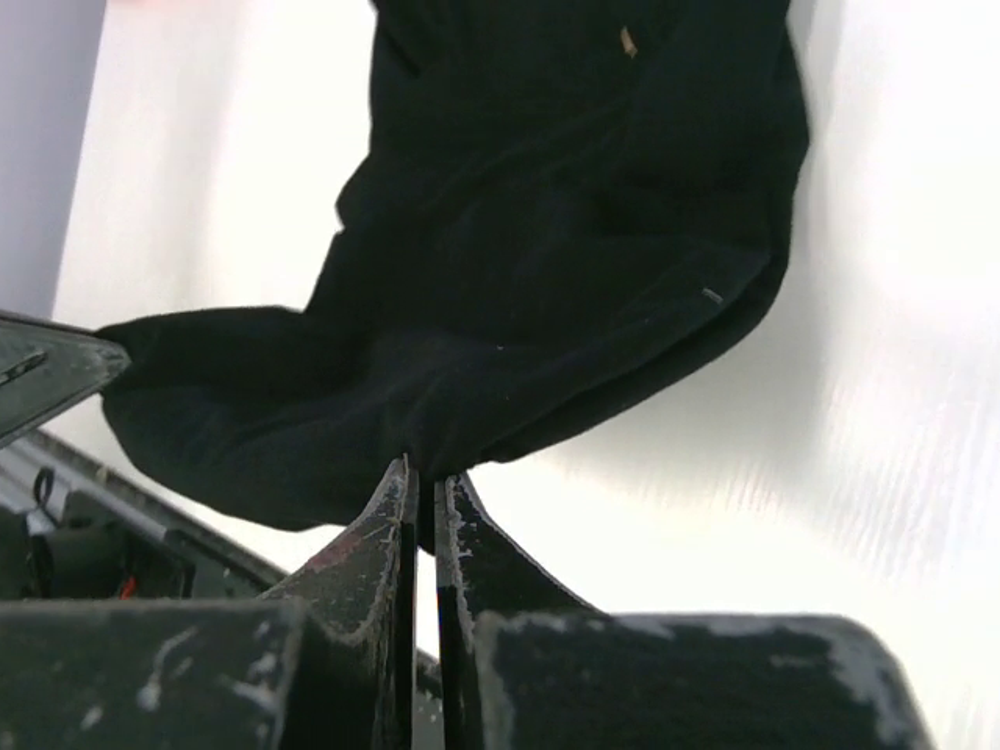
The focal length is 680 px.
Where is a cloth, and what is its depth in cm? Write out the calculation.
Pixel: (557, 261)
Edge pixels: (129, 351), (802, 94)
Size in pixels = √((802 − 129)² + (351 − 94)²) = 720 px
Actual size ≈ 29.5 cm
Distance from the camera = focal length × actual size ÷ size in pixels = 680 × 29.5 ÷ 720 = 27.9 cm
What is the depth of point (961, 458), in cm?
22.7
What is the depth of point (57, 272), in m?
0.753
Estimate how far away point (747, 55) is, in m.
0.266
